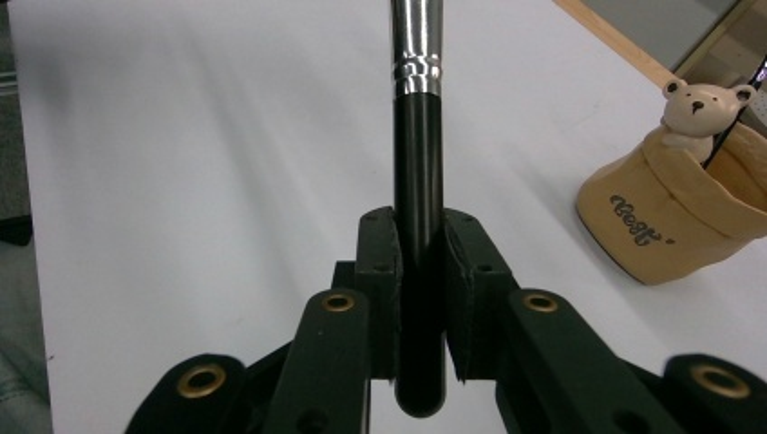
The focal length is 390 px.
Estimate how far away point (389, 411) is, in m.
0.17
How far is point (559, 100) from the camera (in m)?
0.34
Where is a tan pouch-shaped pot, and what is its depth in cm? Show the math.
Position in the image: (672, 214)
Edges: (647, 134), (720, 259)
Size in the image = sqrt((720 - 647)^2 + (259 - 134)^2) = 145 px
True size: about 7.6 cm
Distance = focal length * true size / size in the image = 390 * 7.6 / 145 = 20.4 cm
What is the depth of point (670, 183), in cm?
20.0
